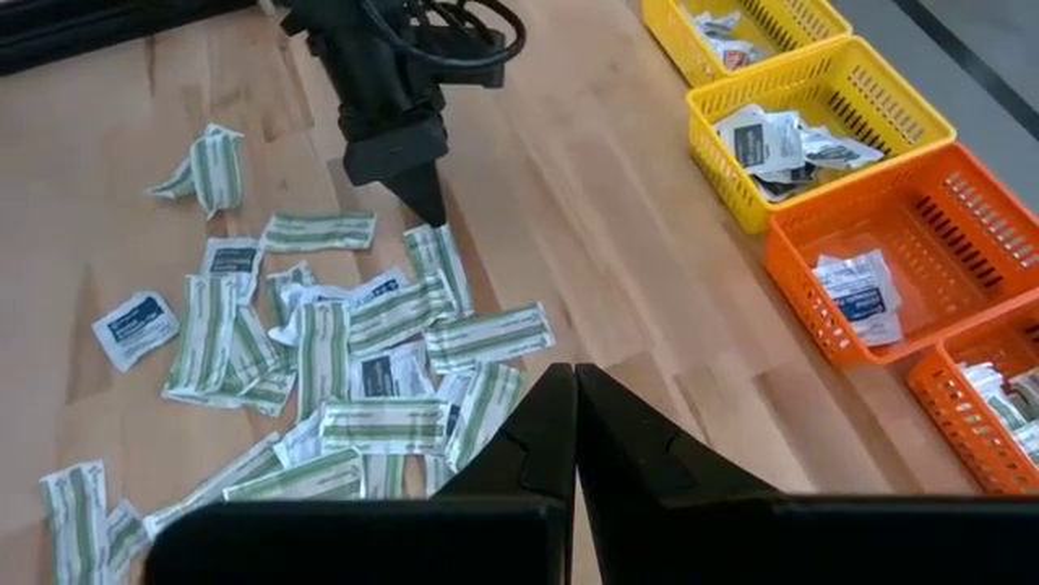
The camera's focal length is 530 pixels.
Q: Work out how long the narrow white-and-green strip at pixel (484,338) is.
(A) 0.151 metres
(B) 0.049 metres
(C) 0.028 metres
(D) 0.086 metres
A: D
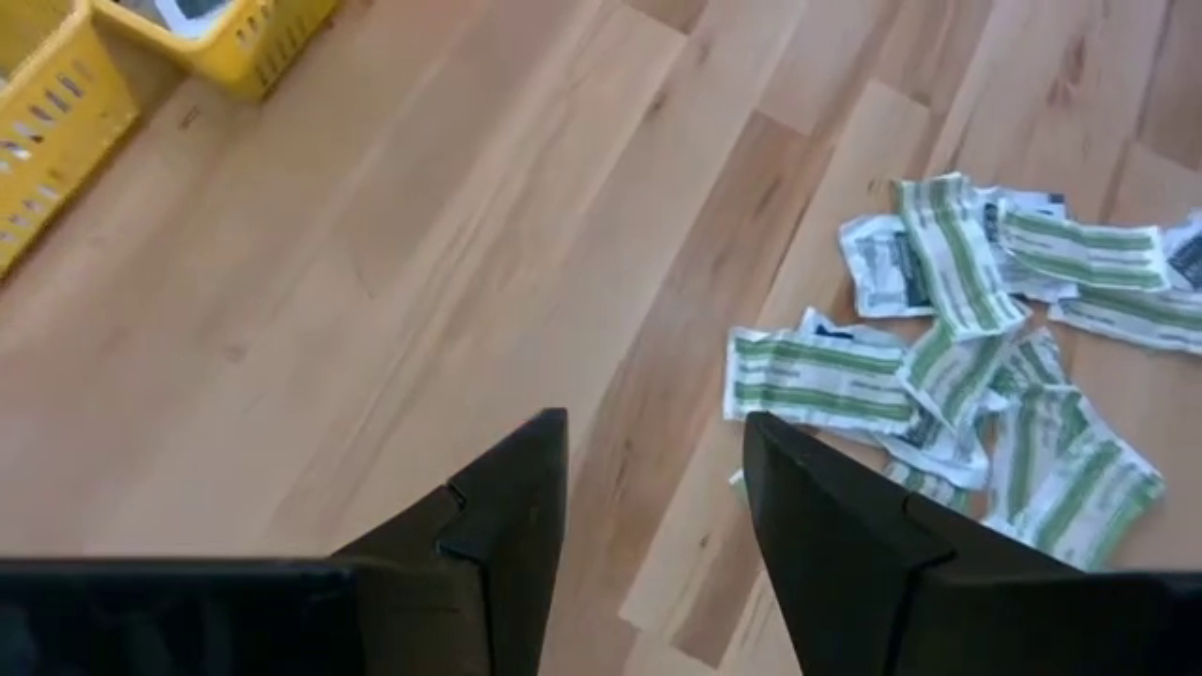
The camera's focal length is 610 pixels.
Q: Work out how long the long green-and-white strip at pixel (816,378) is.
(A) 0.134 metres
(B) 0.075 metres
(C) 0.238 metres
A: B
